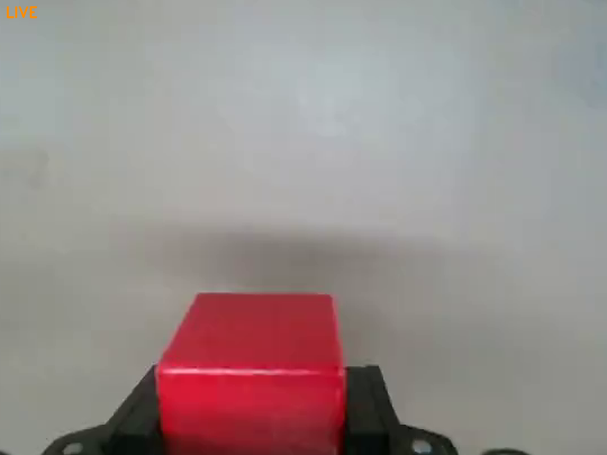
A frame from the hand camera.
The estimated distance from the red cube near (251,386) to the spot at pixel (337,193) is 165 millimetres.
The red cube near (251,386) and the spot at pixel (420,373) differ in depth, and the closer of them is the red cube near (251,386).
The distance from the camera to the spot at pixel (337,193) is 258 millimetres.
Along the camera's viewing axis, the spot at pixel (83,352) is 276 millimetres out.
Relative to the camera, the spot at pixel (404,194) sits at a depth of 257 millimetres.
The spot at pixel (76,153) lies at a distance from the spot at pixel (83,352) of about 128 millimetres.
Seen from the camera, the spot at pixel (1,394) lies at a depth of 282 millimetres.
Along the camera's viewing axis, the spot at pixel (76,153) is 261 millimetres out.
